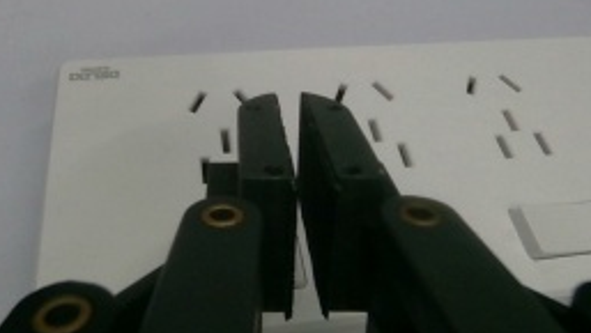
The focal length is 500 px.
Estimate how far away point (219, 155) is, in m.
0.138
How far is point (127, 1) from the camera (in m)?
0.209
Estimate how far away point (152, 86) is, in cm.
15.1
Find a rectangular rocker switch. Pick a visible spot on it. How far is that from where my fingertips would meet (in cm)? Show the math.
Where the fingertips would meet: at (279, 141), depth ≈ 11.4 cm
Rectangular rocker switch: at (569, 230), depth ≈ 13.0 cm
Forward = object depth - fingertip depth = 13.0 - 11.4 = 1.6 cm
Right of the fingertips ≈ 7.8 cm
Down from the fingertips ≈ 2.5 cm
Distance = √(forward² + right² + down²) = √(1.6² + 7.8² + 2.5²) = 8.3 cm
